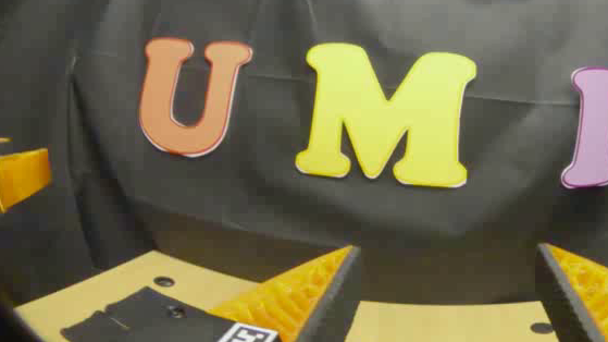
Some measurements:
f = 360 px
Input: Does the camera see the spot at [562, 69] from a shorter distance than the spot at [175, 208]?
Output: Yep.
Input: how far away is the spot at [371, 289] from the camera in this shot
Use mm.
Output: 770 mm.
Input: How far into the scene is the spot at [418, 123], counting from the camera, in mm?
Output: 664 mm.
